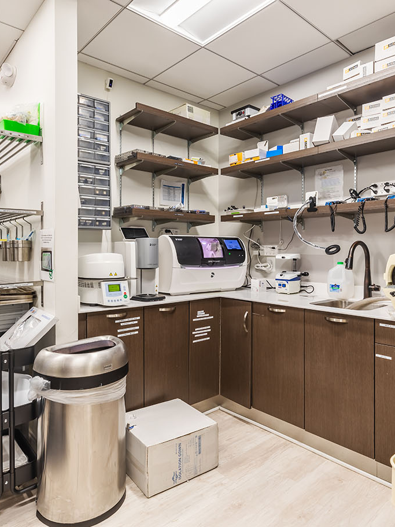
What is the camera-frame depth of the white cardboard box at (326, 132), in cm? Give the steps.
Opposite edges: (325, 116), (325, 143)
Physical size across the view ≈ 20.6 cm
Size in pixels = 143 - 116 = 27 px
Focal length ≈ 370 px
Depth = focal length · physical size / size in pixels = 370 · 20.6 / 27 = 282.3 cm
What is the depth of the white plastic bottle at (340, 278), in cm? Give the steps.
Opposite edges: (340, 261), (340, 298)
Physical size across the view ≈ 26.7 cm
Size in pixels = 298 - 261 = 37 px
Depth = focal length · physical size / size in pixels = 370 · 26.7 / 37 = 267.0 cm
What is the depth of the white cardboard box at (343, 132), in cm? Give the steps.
Opposite edges: (354, 121), (335, 141)
Physical size across the view ≈ 19.5 cm
Size in pixels = √((354 - 335)² + (141 - 121)²) = 28 px
Depth = focal length · physical size / size in pixels = 370 · 19.5 / 28 = 257.7 cm
